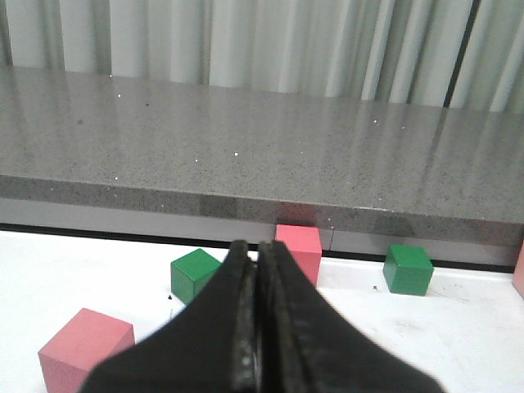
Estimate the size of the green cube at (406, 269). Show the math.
True span ≈ 6.5 cm
Opposite edges: (383, 267), (431, 272)
Span in pixels = √((431 - 383)² + (272 - 267)²) = 48 px
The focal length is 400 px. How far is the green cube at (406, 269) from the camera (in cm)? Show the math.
Depth = focal length × true span / span in pixels = 400 × 6.5 / 48 = 54.2 cm
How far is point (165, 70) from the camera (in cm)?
114.1
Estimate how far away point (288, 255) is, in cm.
11.1
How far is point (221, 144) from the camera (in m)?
0.74
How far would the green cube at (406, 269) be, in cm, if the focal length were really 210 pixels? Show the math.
Depth = focal length × true span / span in pixels = 210 × 6.5 / 48 = 28.4 cm
